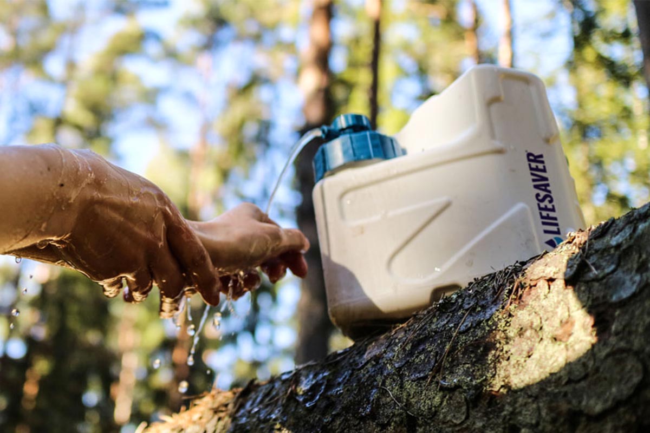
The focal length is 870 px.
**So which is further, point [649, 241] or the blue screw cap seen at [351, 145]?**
blue screw cap seen at [351, 145]

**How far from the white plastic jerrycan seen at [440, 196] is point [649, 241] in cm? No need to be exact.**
24

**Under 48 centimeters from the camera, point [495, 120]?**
Nope.

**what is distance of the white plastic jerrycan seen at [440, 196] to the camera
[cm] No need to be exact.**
77

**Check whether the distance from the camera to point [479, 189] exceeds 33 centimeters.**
Yep.

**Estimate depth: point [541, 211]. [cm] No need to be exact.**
76

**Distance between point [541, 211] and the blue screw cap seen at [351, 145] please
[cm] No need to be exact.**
19

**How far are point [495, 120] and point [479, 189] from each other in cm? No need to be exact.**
7

